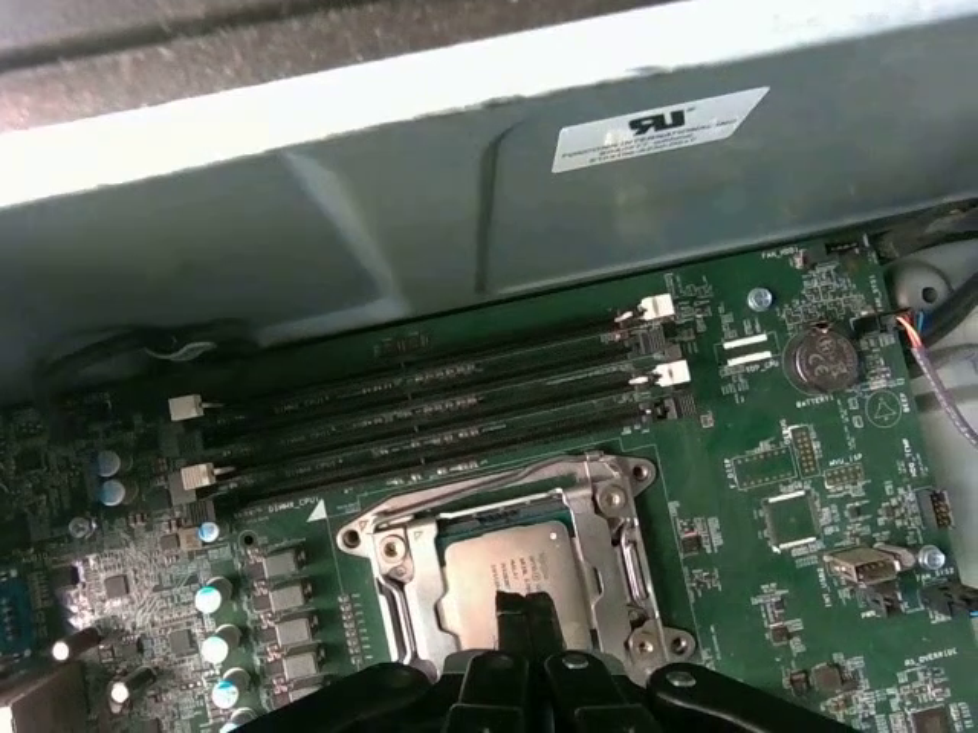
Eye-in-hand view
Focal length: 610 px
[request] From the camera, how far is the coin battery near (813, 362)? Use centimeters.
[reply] about 19.3 centimeters
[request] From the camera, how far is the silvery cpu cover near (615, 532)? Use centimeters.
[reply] about 19.0 centimeters
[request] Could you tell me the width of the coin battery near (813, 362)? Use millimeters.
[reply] about 23 millimeters
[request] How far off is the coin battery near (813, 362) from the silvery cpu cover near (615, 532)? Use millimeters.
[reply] about 84 millimeters
